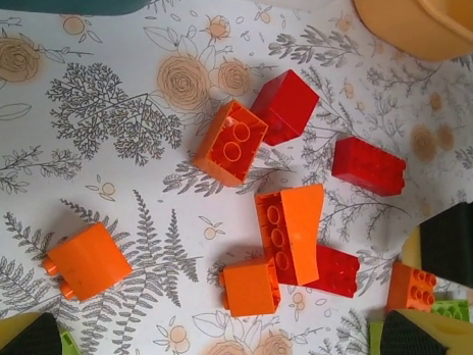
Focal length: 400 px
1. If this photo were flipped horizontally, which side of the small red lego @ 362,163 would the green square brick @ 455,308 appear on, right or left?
left
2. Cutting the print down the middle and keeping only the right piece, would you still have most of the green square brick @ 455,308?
yes
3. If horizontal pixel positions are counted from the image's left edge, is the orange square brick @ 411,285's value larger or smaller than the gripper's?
larger
